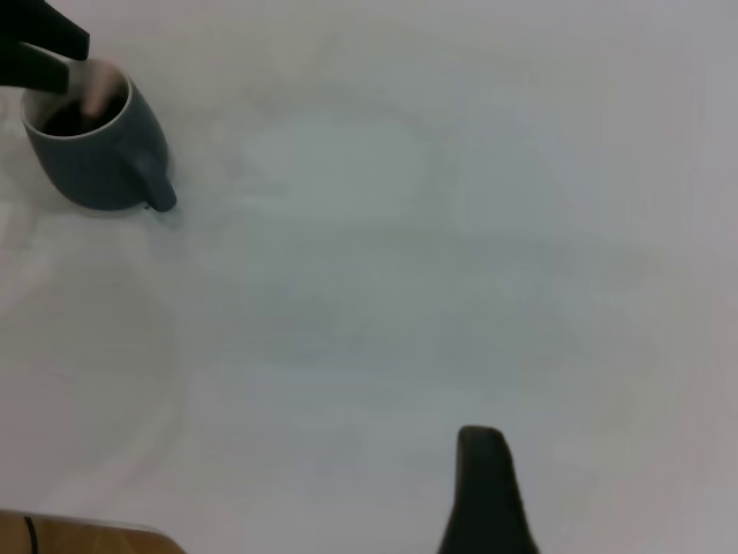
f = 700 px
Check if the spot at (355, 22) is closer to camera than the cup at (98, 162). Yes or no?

no

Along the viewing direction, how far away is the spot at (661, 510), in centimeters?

47.5 cm

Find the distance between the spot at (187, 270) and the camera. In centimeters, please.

55.9 cm

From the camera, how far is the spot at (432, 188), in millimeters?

604 mm

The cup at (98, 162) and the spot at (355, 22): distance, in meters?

0.308 m

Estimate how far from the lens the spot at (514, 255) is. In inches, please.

22.5 in

